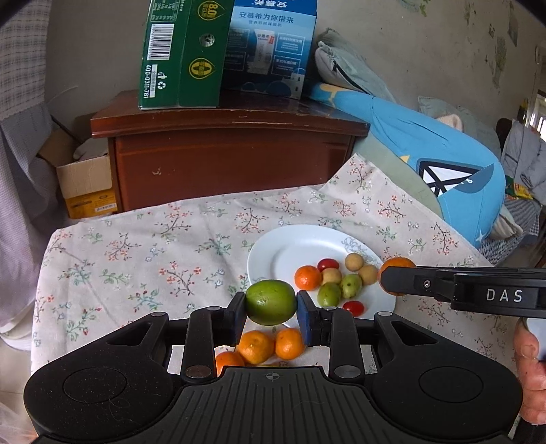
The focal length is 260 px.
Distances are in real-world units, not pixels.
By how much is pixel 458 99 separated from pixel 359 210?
1.25 m

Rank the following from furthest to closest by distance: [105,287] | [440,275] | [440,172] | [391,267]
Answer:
[440,172] > [105,287] > [391,267] > [440,275]

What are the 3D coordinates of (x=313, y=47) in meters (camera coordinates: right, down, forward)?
(0.099, -0.472, 0.508)

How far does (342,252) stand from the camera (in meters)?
0.38

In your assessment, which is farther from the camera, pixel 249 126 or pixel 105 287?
pixel 249 126

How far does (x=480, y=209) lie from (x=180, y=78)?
47.1cm

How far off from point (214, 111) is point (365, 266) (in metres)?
0.30

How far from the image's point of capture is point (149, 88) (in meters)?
0.27

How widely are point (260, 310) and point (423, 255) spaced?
14.38 inches

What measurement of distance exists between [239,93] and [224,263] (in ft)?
1.35

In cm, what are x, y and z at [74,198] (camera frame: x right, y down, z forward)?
(-42.6, -8.1, 41.8)

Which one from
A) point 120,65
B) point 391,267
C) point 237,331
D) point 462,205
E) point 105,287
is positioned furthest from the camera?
point 120,65

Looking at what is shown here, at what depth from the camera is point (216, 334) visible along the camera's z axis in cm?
10.2

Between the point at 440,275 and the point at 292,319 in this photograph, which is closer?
the point at 440,275

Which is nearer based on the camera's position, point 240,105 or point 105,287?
point 105,287

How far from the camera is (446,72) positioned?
89.0 centimetres

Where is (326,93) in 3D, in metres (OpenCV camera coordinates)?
(0.132, -0.357, 0.556)

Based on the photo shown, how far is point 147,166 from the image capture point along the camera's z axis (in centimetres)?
34.4

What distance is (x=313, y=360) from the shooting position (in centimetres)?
24.1

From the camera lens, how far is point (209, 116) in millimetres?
325

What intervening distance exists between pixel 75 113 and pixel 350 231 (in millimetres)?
790

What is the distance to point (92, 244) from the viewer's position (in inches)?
12.11

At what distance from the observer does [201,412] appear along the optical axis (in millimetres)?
45
